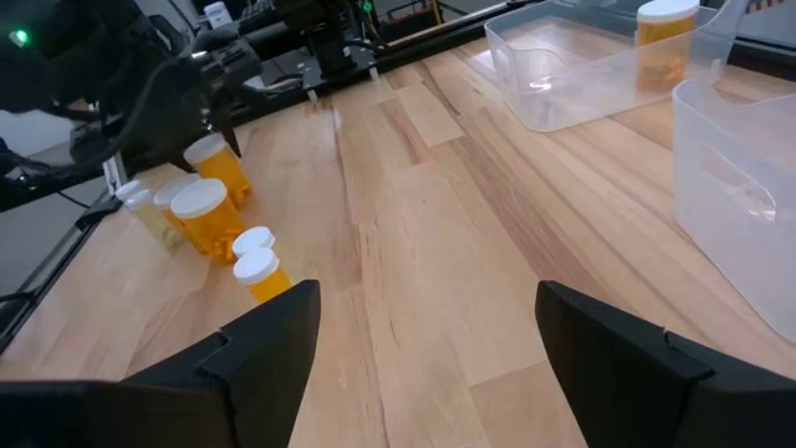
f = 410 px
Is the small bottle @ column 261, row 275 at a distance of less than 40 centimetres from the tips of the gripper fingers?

Yes.

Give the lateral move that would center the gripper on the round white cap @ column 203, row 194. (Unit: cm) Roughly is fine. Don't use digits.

Seventeen centimetres to the left.

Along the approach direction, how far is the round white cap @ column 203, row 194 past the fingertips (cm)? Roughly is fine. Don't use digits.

Twenty-two centimetres.

